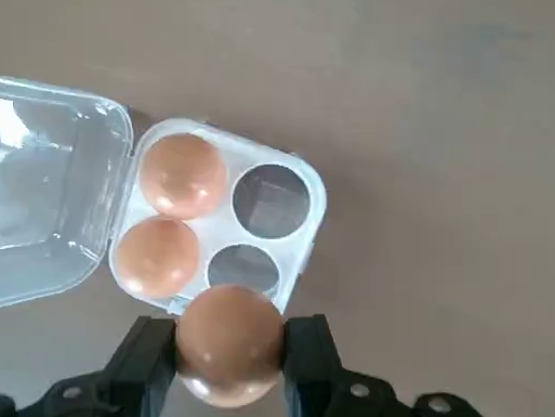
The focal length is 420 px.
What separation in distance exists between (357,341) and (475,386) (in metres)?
0.086

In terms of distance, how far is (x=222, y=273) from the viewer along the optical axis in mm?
240

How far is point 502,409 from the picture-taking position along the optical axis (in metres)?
0.290

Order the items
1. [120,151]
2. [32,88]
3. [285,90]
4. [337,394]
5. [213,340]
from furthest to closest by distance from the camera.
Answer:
[285,90]
[120,151]
[32,88]
[213,340]
[337,394]

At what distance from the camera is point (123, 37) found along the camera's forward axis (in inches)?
8.96

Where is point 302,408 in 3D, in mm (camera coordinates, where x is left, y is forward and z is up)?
(-6, 103, -49)

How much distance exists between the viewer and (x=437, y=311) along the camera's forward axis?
0.271 metres

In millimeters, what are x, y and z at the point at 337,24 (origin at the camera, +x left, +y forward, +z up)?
(-32, 226, 100)

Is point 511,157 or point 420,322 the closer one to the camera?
point 511,157

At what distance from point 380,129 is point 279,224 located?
0.080 metres

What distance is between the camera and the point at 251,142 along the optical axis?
0.214 metres

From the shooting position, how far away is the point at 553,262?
0.262 metres

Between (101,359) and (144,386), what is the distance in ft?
0.698

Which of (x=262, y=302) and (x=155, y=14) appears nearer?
(x=262, y=302)

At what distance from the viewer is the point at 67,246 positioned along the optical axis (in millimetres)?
217

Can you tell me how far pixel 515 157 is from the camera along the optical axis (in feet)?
0.803

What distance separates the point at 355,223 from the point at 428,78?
0.092m

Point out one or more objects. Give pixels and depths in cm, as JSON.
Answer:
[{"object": "brown tabletop", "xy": [428, 78], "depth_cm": 23.3}, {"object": "small four-cup tray", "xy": [298, 251], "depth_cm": 22.6}, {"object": "brown egg", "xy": [229, 344], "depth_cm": 12.1}]
